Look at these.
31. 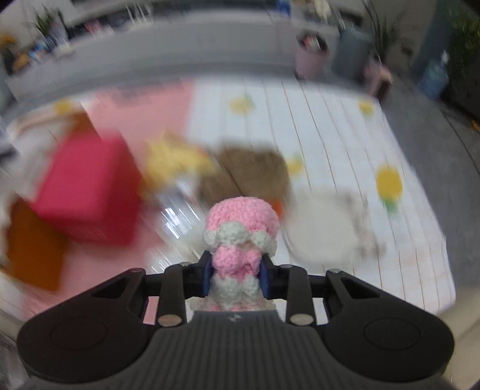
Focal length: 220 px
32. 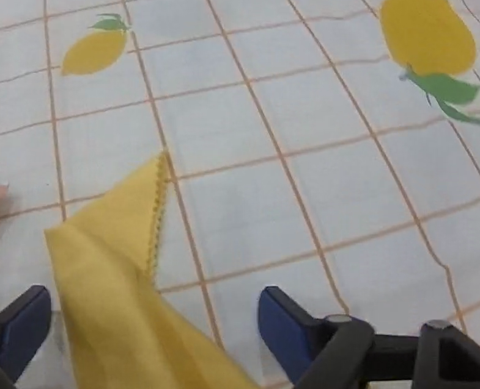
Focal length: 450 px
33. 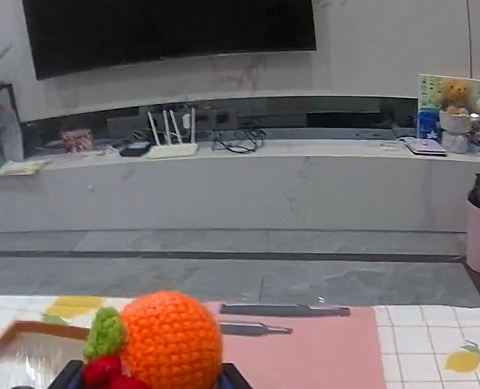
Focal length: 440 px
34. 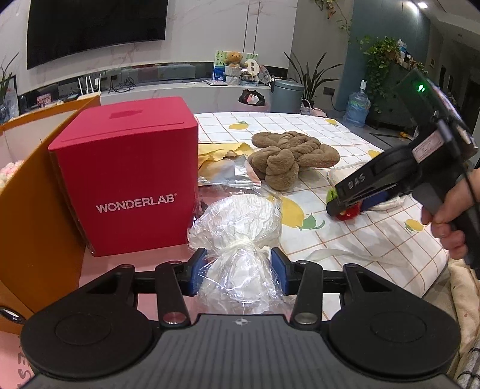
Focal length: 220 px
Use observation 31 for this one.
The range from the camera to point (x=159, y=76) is 1210 mm.
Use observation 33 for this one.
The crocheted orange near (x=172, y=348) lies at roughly 111 mm from the camera.
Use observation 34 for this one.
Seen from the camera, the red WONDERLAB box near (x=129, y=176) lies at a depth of 147 mm.
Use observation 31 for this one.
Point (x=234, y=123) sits 419 mm from the camera.
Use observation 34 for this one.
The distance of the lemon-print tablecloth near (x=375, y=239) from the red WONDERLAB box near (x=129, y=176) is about 267 mm.
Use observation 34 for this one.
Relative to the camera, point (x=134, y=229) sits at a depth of 176 mm.
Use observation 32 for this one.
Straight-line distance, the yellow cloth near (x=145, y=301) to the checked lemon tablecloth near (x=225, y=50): 138 mm.
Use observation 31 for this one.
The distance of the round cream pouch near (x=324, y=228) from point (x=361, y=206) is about 74 mm.
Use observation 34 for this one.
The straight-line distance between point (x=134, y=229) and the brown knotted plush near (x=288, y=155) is 203 mm.
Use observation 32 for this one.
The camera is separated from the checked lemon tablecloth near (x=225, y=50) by 231 mm.
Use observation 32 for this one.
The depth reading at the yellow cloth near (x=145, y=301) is 156 mm.
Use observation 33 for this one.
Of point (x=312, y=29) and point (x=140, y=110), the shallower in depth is point (x=312, y=29).
